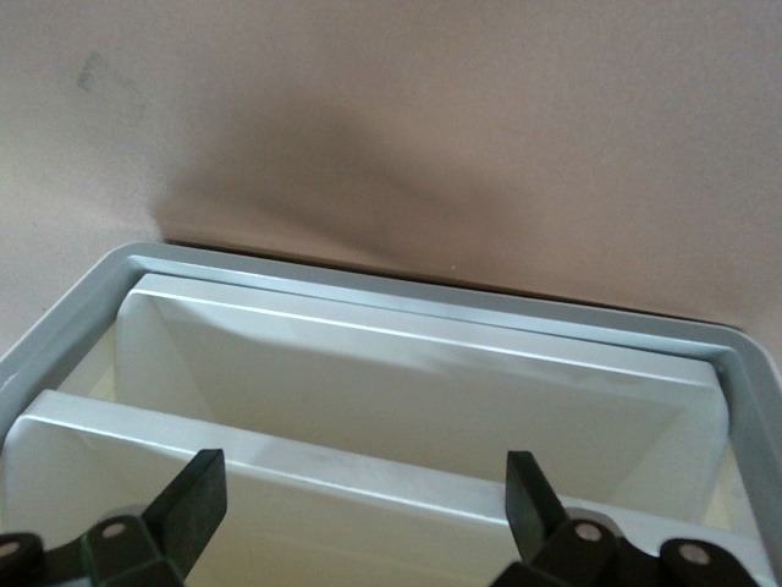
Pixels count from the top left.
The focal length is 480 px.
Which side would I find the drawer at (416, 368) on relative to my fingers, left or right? Right
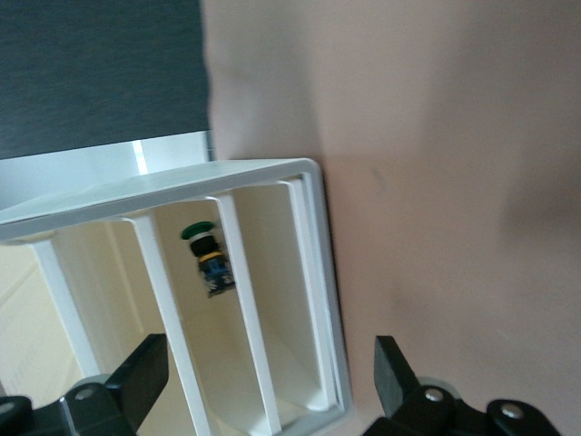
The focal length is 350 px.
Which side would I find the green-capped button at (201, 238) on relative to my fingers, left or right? Left
